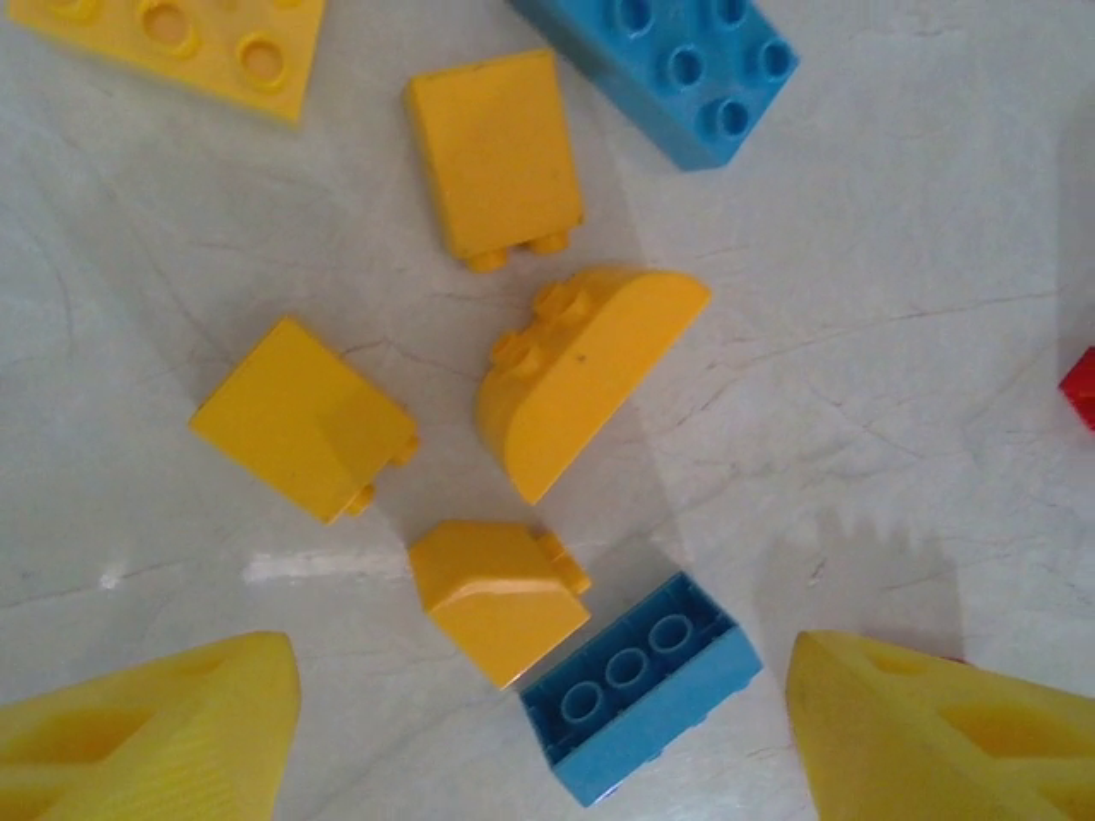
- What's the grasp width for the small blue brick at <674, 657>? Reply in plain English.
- For the small blue brick at <674, 657>, the width is 3.5 cm.
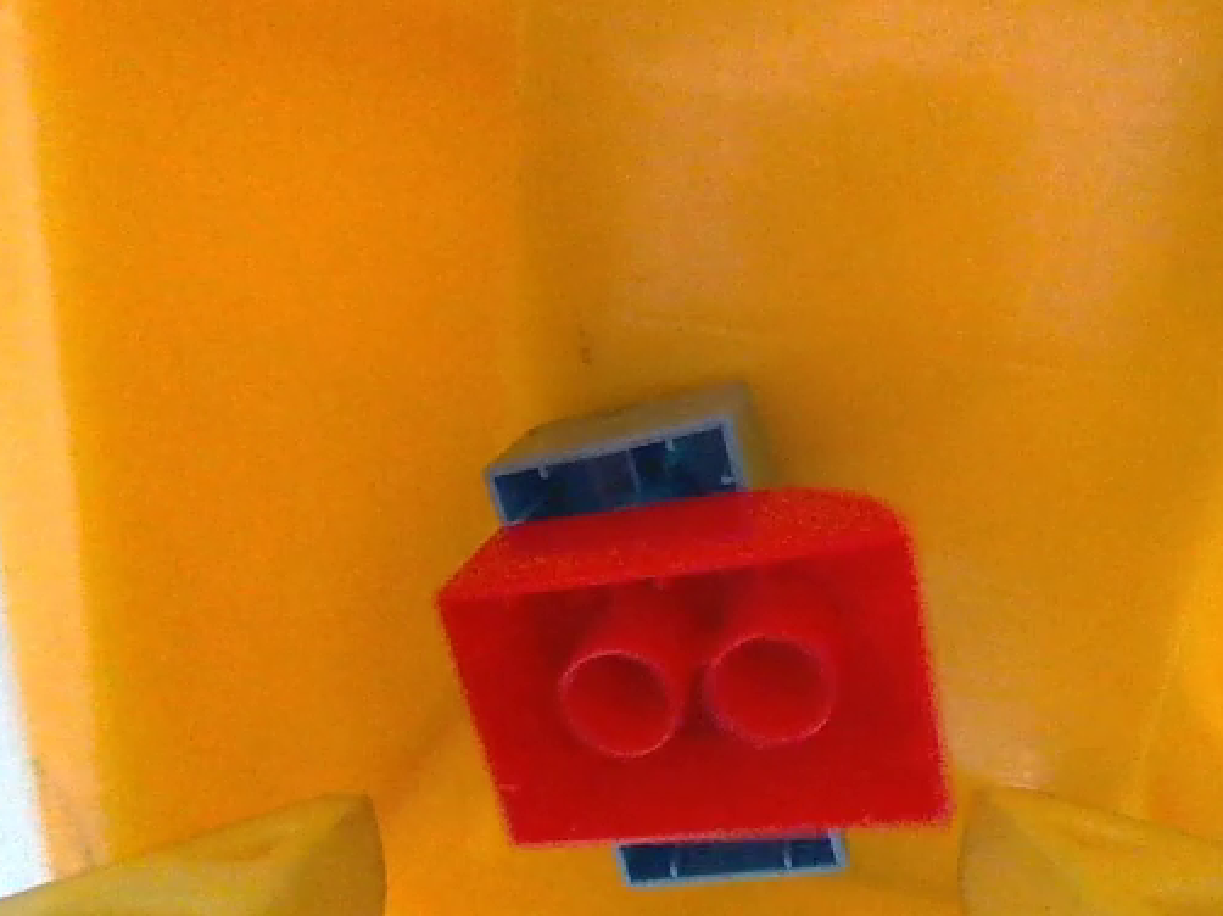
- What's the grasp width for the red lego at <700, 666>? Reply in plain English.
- For the red lego at <700, 666>, the width is 4.6 cm.
